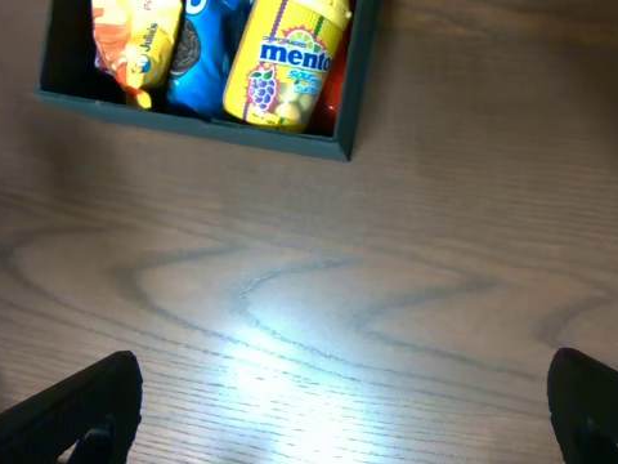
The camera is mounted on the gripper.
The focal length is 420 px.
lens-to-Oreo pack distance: 260 millimeters
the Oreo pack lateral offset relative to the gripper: left: 79 millimeters
